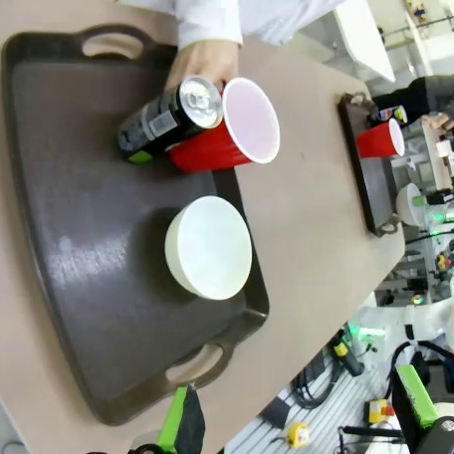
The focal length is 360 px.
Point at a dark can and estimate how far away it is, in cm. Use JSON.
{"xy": [187, 110], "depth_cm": 28.9}
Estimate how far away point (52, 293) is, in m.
0.274
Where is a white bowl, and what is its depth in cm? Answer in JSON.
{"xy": [207, 241], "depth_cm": 38.0}
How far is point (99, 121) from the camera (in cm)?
33.2
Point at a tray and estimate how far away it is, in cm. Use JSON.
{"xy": [99, 211], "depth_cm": 32.5}
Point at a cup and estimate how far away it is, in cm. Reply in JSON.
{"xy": [245, 138], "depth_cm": 37.8}
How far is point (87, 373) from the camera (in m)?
0.291
